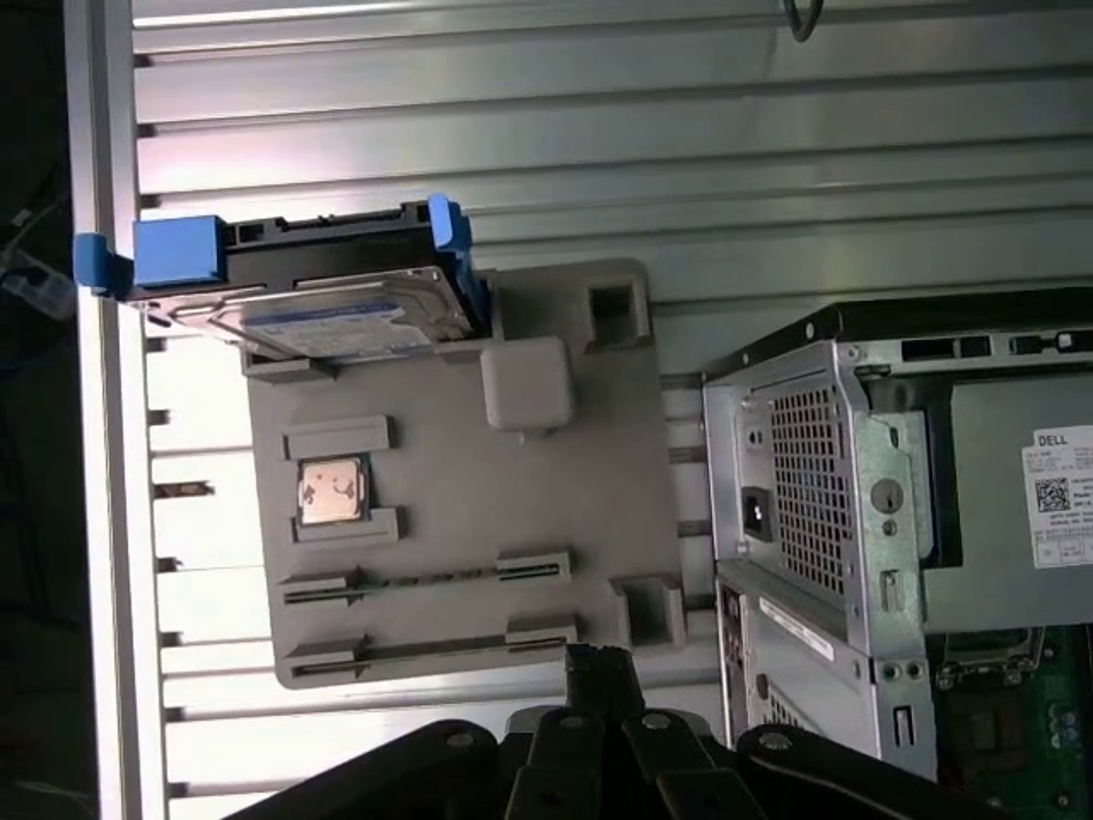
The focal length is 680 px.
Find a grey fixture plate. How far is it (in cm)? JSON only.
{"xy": [460, 497], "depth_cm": 35.5}
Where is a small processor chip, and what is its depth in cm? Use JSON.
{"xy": [328, 489], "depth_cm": 34.6}
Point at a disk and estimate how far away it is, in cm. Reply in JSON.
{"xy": [332, 308], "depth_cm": 23.9}
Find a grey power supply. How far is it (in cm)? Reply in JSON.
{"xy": [1027, 497], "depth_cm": 20.6}
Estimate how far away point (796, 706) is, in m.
0.25
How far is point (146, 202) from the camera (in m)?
0.37
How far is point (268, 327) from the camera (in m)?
0.26
